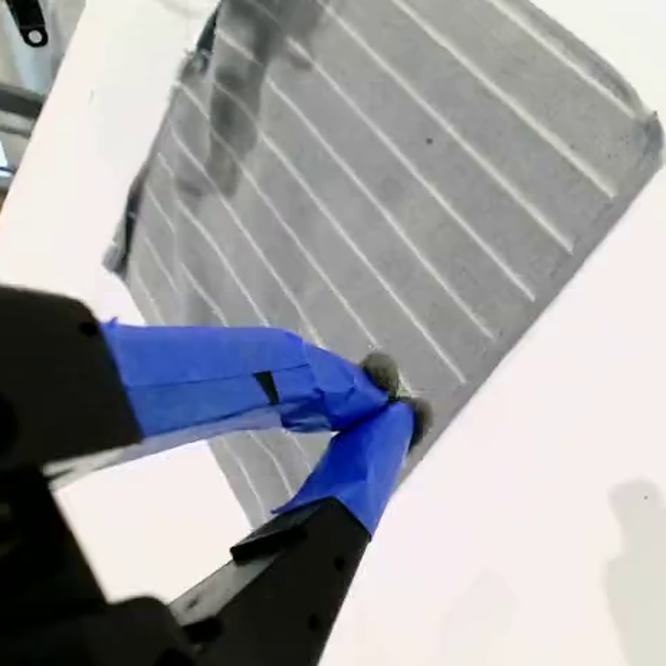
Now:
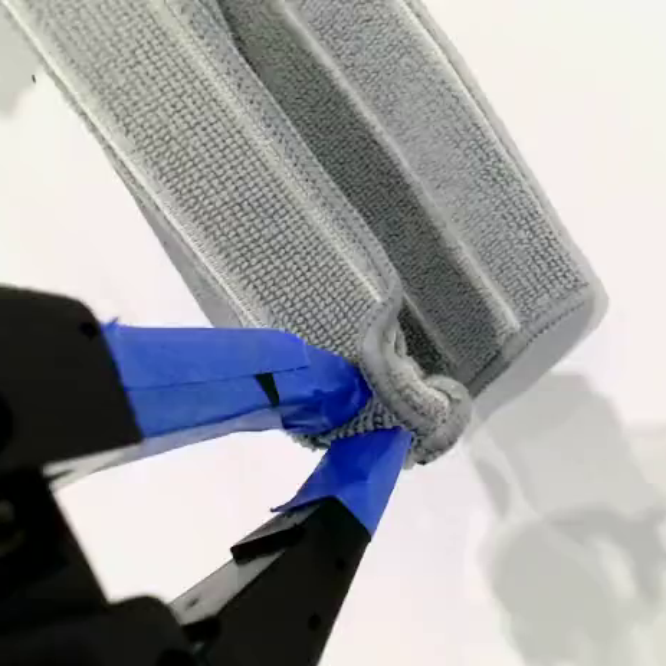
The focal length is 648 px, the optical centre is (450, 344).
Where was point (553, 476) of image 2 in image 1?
[543, 630]
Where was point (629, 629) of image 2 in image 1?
out of view
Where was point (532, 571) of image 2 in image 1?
out of view
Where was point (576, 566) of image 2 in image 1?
out of view
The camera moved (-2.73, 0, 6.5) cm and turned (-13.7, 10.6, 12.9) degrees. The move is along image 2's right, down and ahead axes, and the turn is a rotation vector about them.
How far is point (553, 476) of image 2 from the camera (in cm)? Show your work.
In image 1: (543, 630)
Lens distortion: small
Without the rotation = (543, 630) rotated by (13.7, -10.6, -12.9) degrees = (460, 445)
Parallax in x = 460 - 553 = -93 px
Pixels from centre = 460 - 450 = 10 px
Depth = (focal length * move right - pixels from centre * move ahead) / parallax = (648 * (-2.73) - 10 * 6.5) / (-93) = (-1769.04 - 65) / (-93) = -1834.04 / (-93) = 19.7 cm
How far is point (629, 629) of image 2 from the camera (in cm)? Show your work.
In image 1: out of view, so can't triangulate
Depth ≈ 19.6 cm
